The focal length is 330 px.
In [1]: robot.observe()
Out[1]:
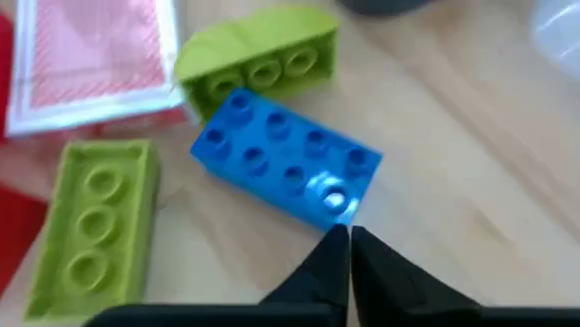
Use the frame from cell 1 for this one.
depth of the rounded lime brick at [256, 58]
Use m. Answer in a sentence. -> It's about 0.130 m away.
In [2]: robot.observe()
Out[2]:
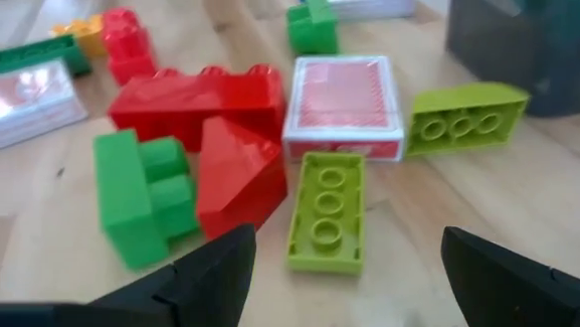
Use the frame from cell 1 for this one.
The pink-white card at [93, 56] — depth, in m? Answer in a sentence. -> The camera is 0.134 m from the pink-white card at [93, 56].
